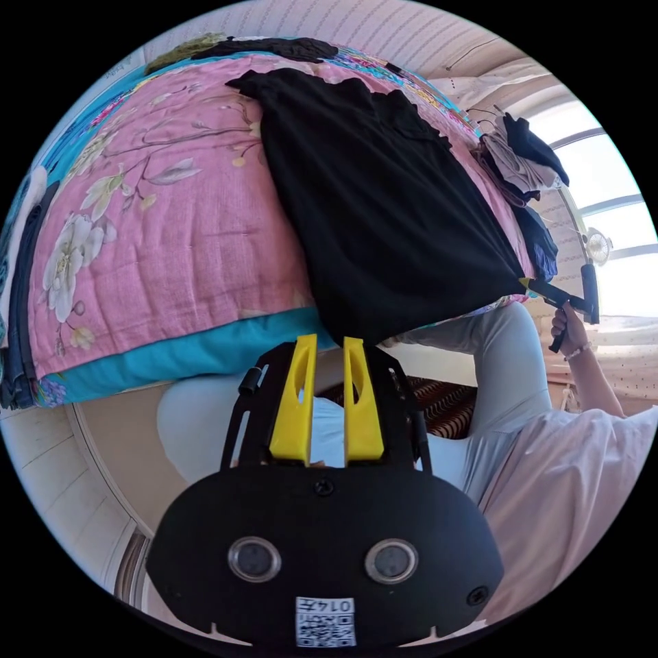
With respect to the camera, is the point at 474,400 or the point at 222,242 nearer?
the point at 222,242

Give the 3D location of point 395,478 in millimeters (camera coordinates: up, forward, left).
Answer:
(-43, 47, -19)

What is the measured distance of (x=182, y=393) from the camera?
165 mm

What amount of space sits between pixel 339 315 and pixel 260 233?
0.377ft

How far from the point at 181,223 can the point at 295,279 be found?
0.131m

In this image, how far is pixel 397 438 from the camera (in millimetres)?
64

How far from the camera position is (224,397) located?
176 millimetres

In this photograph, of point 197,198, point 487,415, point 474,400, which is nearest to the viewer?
point 197,198

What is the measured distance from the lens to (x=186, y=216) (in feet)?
0.437

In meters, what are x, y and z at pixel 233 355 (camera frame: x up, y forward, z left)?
(-0.020, 0.181, 0.100)

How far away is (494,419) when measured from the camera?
27.4cm

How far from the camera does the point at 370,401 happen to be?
7.7 cm

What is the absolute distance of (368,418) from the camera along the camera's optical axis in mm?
71

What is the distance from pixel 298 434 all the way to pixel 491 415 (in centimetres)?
41.8

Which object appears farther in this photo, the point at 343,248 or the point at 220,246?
the point at 343,248

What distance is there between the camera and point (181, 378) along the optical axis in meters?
0.171

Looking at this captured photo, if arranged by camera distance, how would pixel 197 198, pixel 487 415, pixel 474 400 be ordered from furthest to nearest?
pixel 474 400
pixel 487 415
pixel 197 198

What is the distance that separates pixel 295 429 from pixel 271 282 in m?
0.145

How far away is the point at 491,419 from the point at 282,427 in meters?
0.416

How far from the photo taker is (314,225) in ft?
0.578

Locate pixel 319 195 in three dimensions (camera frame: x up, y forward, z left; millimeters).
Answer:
(151, 176, 13)

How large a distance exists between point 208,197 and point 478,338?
0.661 m

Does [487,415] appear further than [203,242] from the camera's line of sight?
Yes
